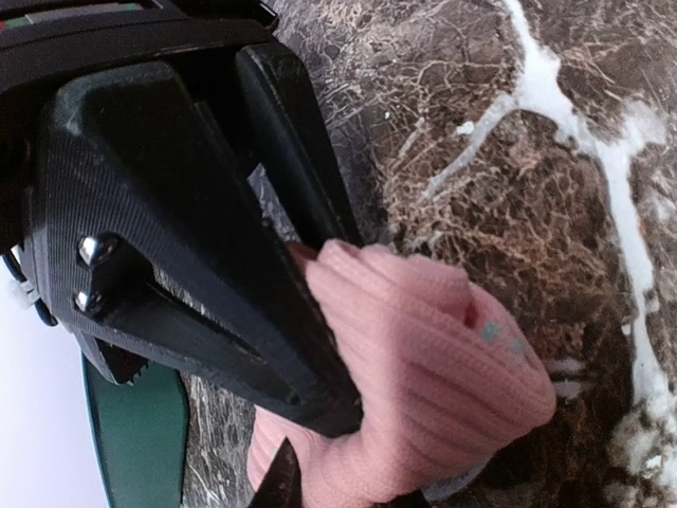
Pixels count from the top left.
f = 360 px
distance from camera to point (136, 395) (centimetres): 23.9
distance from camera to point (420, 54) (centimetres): 9.9
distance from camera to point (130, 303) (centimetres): 6.9
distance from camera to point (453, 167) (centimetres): 9.2
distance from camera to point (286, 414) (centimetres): 6.8
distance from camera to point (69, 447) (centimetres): 42.8
